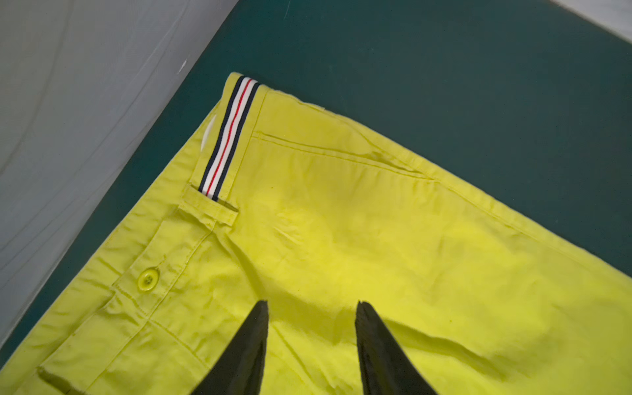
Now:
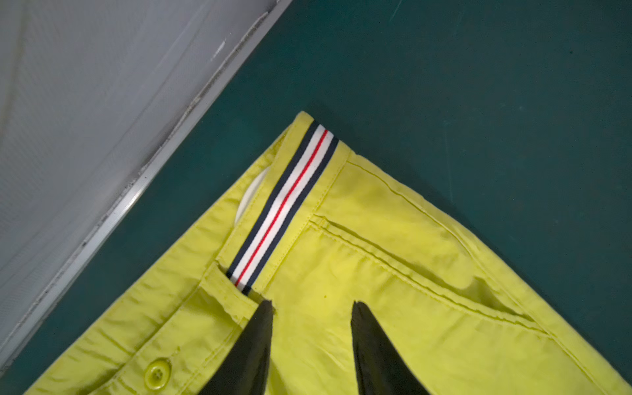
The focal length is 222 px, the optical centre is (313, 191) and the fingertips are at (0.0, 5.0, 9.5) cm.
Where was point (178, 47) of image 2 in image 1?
[153, 61]
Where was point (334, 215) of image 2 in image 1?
[266, 127]
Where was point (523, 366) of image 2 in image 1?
[422, 202]
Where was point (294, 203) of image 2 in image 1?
[238, 126]
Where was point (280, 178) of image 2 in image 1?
[225, 112]
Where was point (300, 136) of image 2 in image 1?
[233, 85]
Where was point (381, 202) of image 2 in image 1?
[294, 112]
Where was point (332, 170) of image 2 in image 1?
[258, 98]
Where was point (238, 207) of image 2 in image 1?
[201, 142]
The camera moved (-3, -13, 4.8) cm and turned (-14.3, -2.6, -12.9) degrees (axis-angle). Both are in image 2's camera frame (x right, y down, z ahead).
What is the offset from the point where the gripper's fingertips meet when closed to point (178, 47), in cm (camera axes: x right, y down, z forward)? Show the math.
Match in image 1: (153, 61)
Lens distortion: small
Without the rotation = (153, 61) rotated by (14.3, 2.6, 12.9) degrees = (179, -63)
Parallax in y = -63 - 47 = -110 px
Pixels from centre = -63 - 191 = -254 px
Depth = (focal length * move down - pixels from centre * move ahead) / parallax = (222 * (-13) - (-254) * 4.8) / (-110) = (-2886 - (-1219.2)) / (-110) = -1666.8 / (-110) = 15.2 cm
Right of the camera ≈ -9.2 cm
Down from the camera ≈ -9.3 cm
Offset = (right, down, depth) - fingertips = (-9.2, -9.3, 15.2) - (0.0, 5.0, 9.5) = (-9.2, -14.3, 5.7) cm
Would closing now pinch that exact spot? no
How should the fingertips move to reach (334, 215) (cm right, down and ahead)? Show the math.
Match in image 1: (266, 127)
Lens distortion: small
Without the rotation = (266, 127) rotated by (14.3, 2.6, 12.9) degrees = (295, 53)
Parallax in y = 53 - 215 = -162 px
Pixels from centre = 53 - 191 = -138 px
Depth = (focal length * move down - pixels from centre * move ahead) / parallax = (222 * (-13) - (-138) * 4.8) / (-162) = (-2886 - (-662.4)) / (-162) = -2223.6 / (-162) = 13.7 cm
Right of the camera = (x - centre x) * depth / focal length = (334 - 313) * 13.7 / 222 = 1.3 cm
Down from the camera = (y - centre y) * depth / focal length = (215 - 191) * 13.7 / 222 = 1.5 cm
Offset = (right, down, depth) - fingertips = (1.3, 1.5, 13.7) - (0.0, 5.0, 9.5) = (1.3, -3.5, 4.2) cm
Would closing now pinch that exact spot? no
